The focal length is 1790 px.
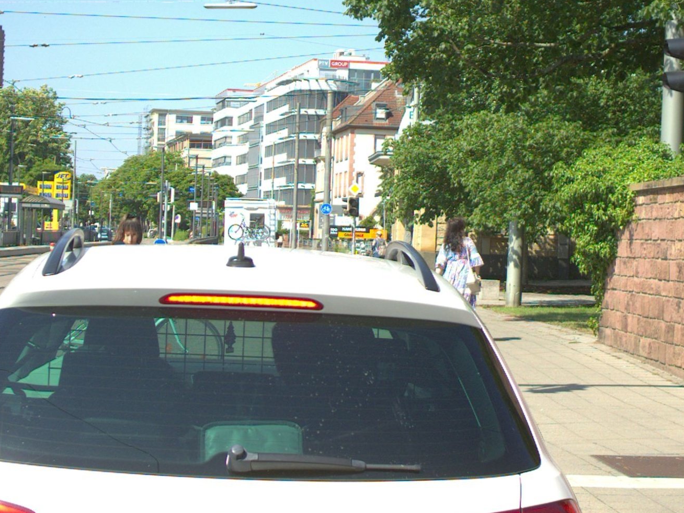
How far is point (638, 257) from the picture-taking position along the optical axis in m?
21.9

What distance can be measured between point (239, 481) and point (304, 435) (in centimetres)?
22

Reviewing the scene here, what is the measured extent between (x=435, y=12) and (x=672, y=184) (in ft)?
30.8

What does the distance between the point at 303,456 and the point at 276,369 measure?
203 millimetres

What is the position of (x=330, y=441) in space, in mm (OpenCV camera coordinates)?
(-24, 377, 3682)

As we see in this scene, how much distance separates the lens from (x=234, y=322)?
394 centimetres

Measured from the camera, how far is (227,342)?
3854 millimetres

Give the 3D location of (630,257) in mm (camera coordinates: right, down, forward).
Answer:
(3573, 8, 22325)

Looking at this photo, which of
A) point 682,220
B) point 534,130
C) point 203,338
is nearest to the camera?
point 203,338

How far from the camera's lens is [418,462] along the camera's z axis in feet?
12.2

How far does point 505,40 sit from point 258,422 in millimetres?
25468

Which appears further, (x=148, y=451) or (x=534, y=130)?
(x=534, y=130)

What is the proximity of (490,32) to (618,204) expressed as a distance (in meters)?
4.62

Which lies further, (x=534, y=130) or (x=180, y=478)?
(x=534, y=130)

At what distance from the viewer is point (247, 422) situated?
12.4ft

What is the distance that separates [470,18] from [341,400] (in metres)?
26.1

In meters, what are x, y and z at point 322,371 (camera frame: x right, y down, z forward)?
(-0.04, 0.24, 3.76)

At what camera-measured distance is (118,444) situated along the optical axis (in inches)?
151

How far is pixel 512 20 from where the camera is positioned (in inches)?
1003

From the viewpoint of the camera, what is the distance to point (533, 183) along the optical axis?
40.2 meters

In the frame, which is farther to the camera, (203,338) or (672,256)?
(672,256)

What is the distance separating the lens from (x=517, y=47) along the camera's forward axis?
29.1 meters

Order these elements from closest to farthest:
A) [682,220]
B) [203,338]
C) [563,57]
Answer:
[203,338] → [682,220] → [563,57]
